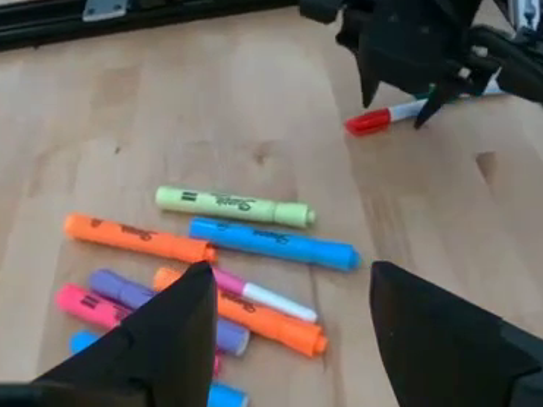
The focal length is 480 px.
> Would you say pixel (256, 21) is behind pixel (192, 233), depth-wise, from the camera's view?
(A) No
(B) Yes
B
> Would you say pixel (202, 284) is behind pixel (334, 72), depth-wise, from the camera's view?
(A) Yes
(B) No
B
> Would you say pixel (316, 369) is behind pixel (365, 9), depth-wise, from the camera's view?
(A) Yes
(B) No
B
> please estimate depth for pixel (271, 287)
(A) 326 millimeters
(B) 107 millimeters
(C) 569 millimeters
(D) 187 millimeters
A
